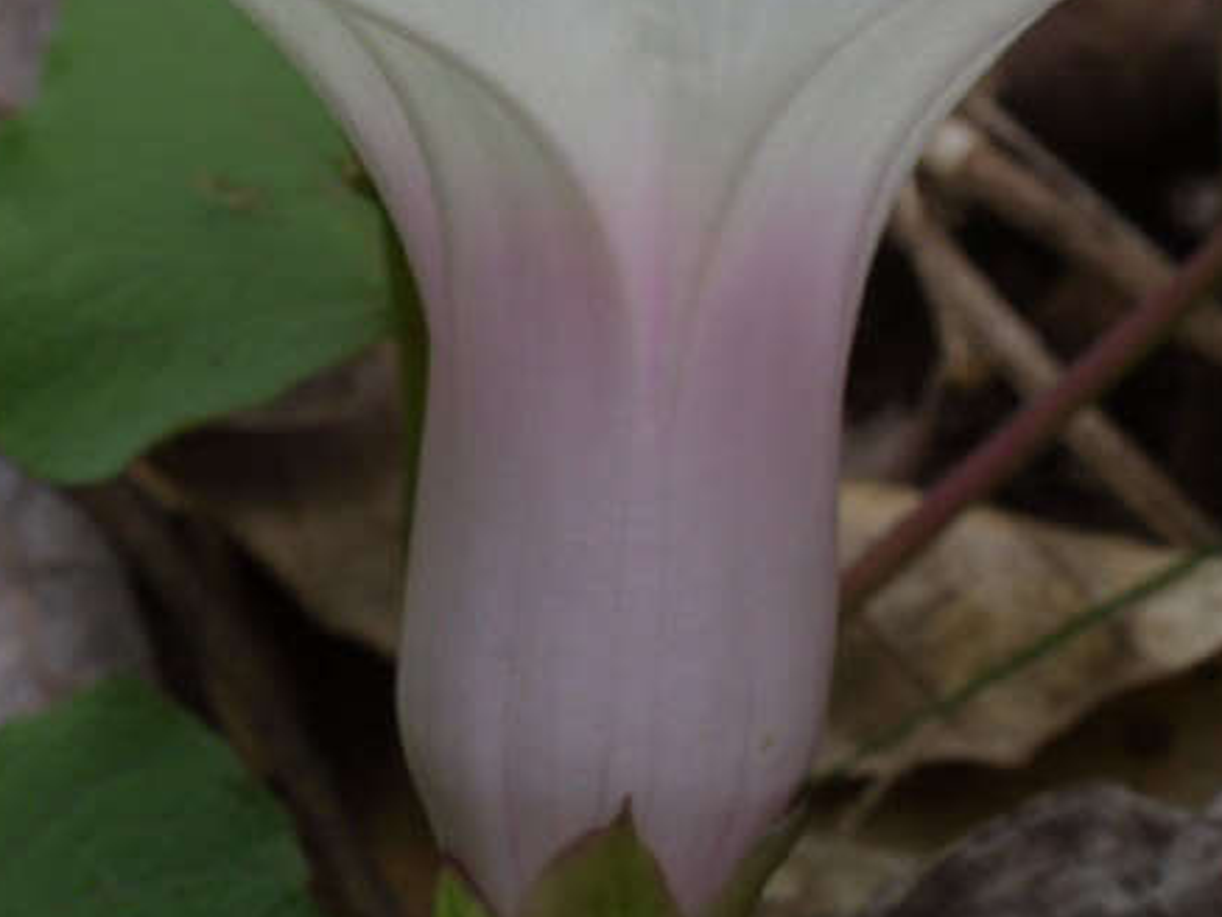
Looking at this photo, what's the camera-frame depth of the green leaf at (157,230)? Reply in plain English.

Depth: 6.6 inches.

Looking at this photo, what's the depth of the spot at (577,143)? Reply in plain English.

Depth: 5.2 inches.

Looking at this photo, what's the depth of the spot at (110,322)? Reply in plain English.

Depth: 6.5 inches.

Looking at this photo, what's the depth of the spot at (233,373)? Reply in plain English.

Depth: 6.4 inches.

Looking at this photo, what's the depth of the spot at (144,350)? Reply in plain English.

Depth: 6.5 inches.

